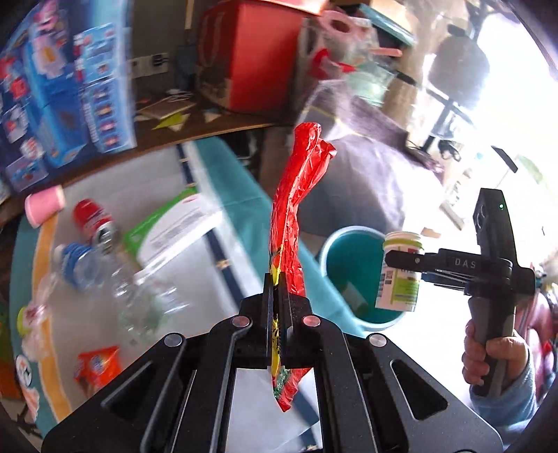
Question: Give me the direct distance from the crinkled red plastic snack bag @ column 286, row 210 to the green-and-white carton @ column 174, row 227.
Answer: Roughly 22.0 centimeters in a straight line.

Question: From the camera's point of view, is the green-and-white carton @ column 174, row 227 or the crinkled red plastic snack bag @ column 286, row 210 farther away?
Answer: That would be the green-and-white carton.

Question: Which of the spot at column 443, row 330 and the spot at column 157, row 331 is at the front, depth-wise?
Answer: The spot at column 157, row 331 is the nearer one.

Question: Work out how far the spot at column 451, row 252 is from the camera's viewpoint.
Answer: 13.4 centimeters.

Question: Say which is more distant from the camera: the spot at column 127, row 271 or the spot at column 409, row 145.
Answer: It's the spot at column 409, row 145.

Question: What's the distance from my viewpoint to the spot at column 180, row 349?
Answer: It's roughly 5.8 centimeters from the lens.

